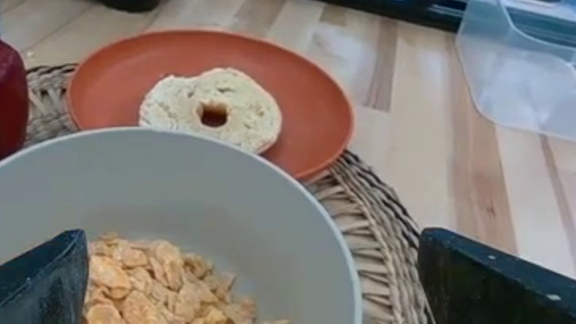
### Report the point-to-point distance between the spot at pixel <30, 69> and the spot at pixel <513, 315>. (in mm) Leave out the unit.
392

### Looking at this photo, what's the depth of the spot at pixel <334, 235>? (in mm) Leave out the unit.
227

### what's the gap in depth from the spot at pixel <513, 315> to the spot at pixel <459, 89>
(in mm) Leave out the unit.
435

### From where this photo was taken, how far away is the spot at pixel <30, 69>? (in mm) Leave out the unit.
381

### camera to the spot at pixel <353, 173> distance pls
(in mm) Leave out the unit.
372

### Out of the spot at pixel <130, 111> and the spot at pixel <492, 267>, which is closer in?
spot at pixel <492, 267>

